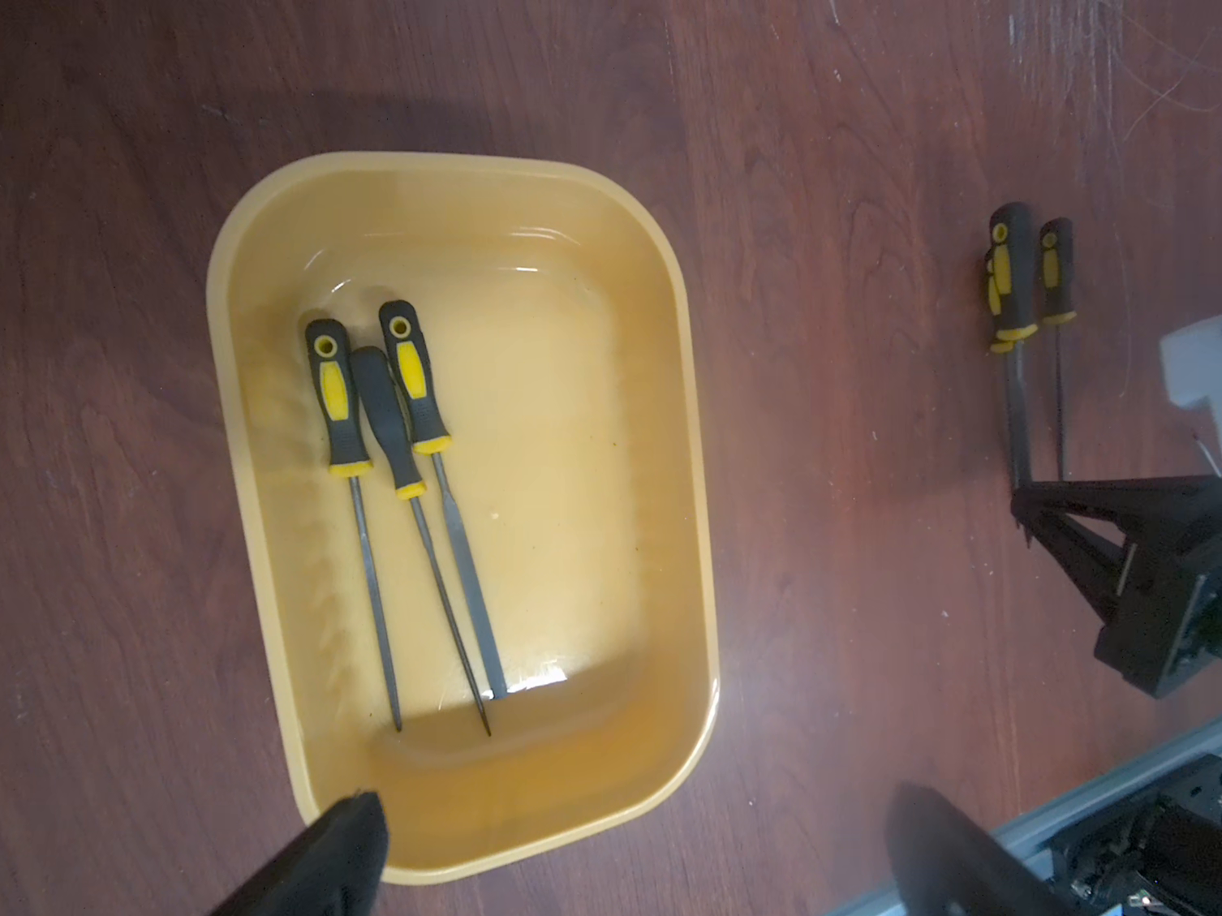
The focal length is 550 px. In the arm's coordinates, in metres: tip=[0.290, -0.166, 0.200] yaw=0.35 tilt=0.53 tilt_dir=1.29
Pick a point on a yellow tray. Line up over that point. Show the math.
Yellow tray: pixel (526, 255)
Where the gripper would land: (520, 588)
Offset right in the image ≈ 0.004 m
Offset up in the image ≈ 0.151 m
Image right, in the arm's axes = (cos(yaw), sin(yaw)) = (cos(0.35), sin(0.35)) = (0.939, 0.343)
Image up, in the arm's axes = (-sin(yaw), cos(yaw)) = (-0.343, 0.939)
Move = offset right × image right + offset up × image up = 0.004 × (0.939, 0.343) + 0.151 × (-0.343, 0.939) = (-0.048, 0.143) m
Goal = tip + move = (0.290, -0.166) + (-0.048, 0.143) = (0.242, -0.023) m
Distance to move = √((-0.048)² + 0.143²) = 0.151 m
Lined up before the move (within 0.02 m)? 0.151 ≥ 0.02, so no
